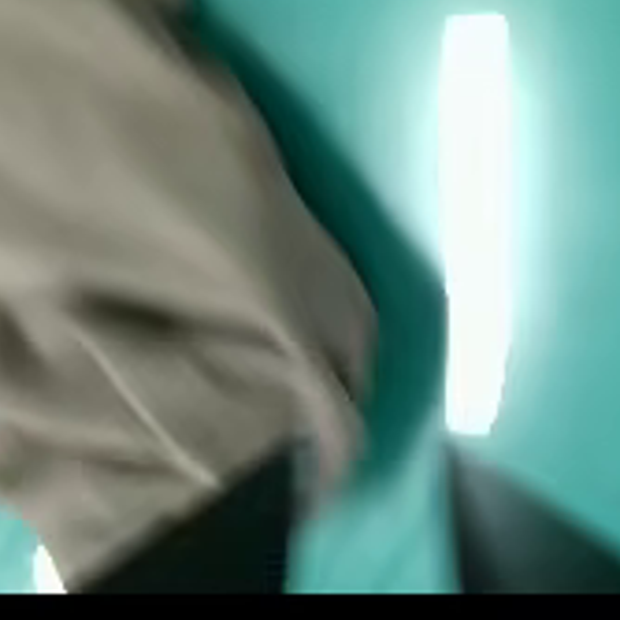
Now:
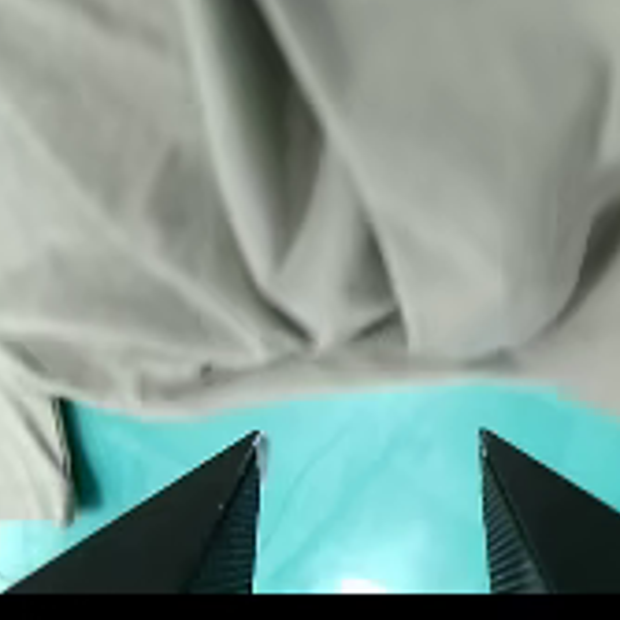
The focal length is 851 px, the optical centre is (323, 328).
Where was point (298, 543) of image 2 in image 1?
hidden
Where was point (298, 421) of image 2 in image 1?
hidden
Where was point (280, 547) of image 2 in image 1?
hidden
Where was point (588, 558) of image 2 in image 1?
on the gripper
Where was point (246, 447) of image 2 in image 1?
on the gripper
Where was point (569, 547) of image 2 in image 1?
on the gripper
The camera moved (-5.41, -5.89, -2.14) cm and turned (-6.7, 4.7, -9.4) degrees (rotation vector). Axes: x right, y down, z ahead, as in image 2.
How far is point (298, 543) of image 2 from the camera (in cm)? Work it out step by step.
In image 1: hidden, so can't triangulate
Estimated depth ≈ 39.6 cm
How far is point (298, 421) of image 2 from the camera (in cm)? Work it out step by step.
In image 1: hidden, so can't triangulate
Estimated depth ≈ 37.3 cm
